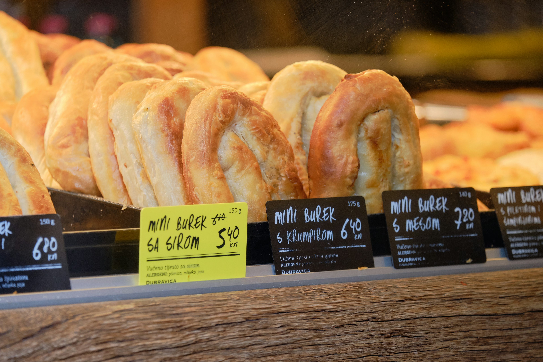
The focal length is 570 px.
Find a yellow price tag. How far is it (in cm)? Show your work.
Pixel: (193, 242)
Edge pixels: (140, 251), (246, 234)
Apparent span = sqrt((246 - 140)**2 + (251 - 234)**2) = 107 px
Actual span ~ 8.0 cm
Distance = focal length * actual span / apparent span = 570 * 8.0 / 107 = 42.6 cm
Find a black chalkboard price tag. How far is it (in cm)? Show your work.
Pixel: (319, 235)
Edge pixels: (270, 234), (369, 236)
Apparent span = sqrt((369 - 270)**2 + (236 - 234)**2) = 99 px
Actual span ~ 7.9 cm
Distance = focal length * actual span / apparent span = 570 * 7.9 / 99 = 45.5 cm
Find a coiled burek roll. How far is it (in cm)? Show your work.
Pixel: (366, 140)
Edge pixels: (351, 195), (384, 72)
Apparent span = sqrt((384 - 351)**2 + (195 - 72)**2) = 127 px
Actual span ~ 11.7 cm
Distance = focal length * actual span / apparent span = 570 * 11.7 / 127 = 52.5 cm
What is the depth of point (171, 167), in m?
0.478
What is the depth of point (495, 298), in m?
0.491
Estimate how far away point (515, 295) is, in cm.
49.7
